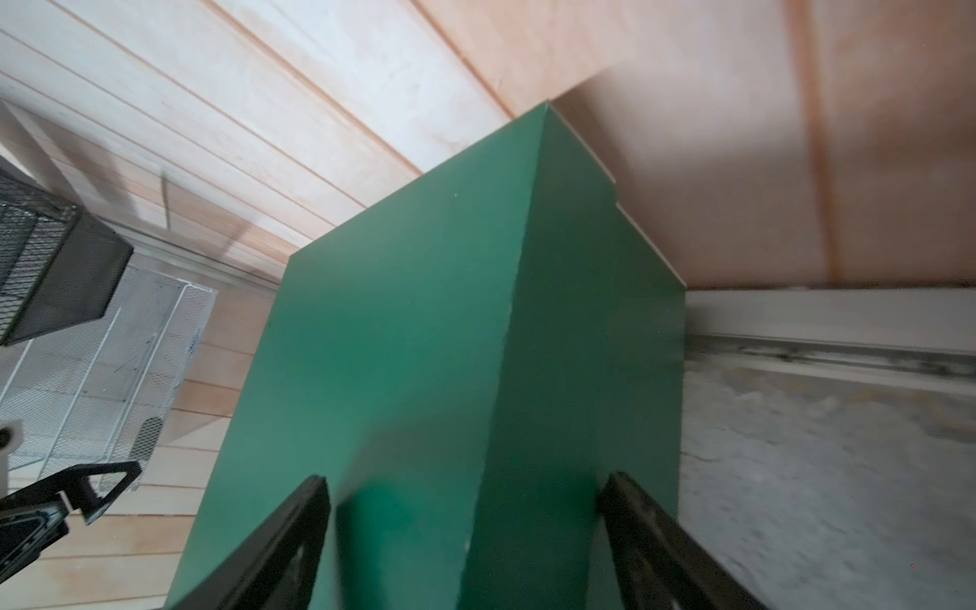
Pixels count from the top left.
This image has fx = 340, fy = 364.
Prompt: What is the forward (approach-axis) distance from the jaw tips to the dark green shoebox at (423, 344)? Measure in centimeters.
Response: 1.9 cm

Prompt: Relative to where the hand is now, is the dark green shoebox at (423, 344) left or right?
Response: left

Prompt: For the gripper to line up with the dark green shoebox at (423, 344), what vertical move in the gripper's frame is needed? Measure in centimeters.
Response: 3.4 cm up

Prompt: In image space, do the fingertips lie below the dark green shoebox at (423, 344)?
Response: yes

